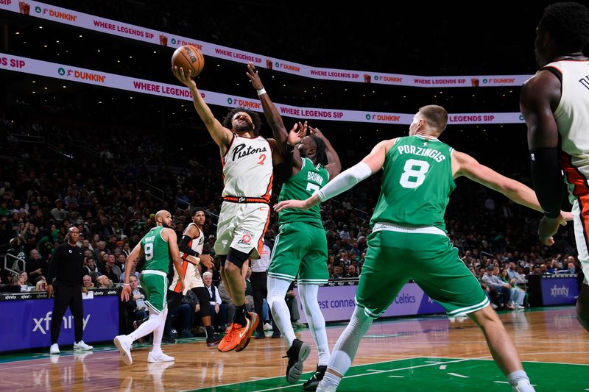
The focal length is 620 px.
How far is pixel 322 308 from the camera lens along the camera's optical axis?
15.6 metres

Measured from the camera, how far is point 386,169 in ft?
13.7

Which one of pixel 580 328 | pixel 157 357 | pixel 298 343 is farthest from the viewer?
pixel 580 328

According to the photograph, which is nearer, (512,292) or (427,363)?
(427,363)

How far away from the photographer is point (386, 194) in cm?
416

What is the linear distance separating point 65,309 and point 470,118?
92.2ft

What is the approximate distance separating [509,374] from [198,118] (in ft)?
98.9

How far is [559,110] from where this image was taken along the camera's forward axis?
297 cm

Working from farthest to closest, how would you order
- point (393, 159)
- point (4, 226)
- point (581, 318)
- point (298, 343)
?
point (4, 226)
point (298, 343)
point (393, 159)
point (581, 318)

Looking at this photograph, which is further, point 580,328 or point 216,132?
point 580,328

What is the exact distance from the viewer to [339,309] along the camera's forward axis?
52.4ft

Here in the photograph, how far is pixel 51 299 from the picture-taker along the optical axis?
11156 mm

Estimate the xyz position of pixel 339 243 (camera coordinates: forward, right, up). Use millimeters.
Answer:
(21359, 1530, -1618)

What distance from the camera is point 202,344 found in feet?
37.0

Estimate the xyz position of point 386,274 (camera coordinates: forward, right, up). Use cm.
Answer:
(397, 59, -50)

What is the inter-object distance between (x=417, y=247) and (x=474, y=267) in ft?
57.4

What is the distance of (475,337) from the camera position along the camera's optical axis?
10.4m

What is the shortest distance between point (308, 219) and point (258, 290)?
591 cm

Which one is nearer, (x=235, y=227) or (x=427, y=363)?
(x=235, y=227)

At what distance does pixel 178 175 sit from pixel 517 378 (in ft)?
72.7

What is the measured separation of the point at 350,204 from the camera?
91.4 ft

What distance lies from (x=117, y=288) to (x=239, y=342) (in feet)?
22.5

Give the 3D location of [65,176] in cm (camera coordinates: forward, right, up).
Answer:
(1909, -704, 61)
